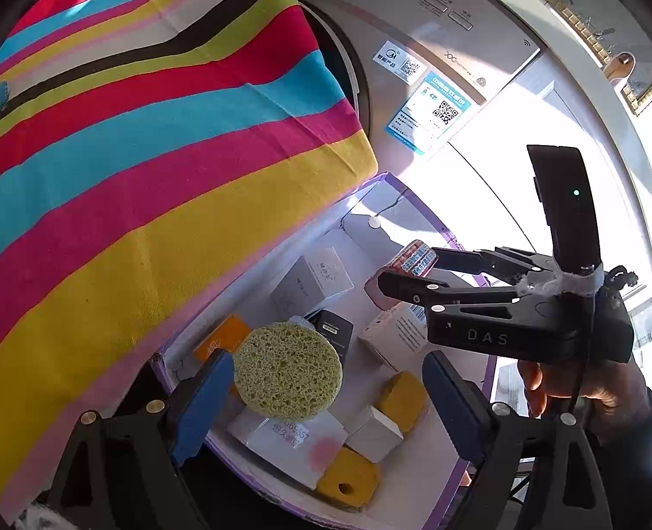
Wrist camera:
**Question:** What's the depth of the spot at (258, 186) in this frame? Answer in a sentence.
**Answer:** The spot at (258, 186) sits about 15.3cm away.

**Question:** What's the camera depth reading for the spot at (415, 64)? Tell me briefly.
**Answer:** 24.4cm.

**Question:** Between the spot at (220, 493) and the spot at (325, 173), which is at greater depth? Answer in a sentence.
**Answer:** The spot at (325, 173) is further away.

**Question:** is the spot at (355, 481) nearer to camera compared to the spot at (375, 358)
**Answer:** yes

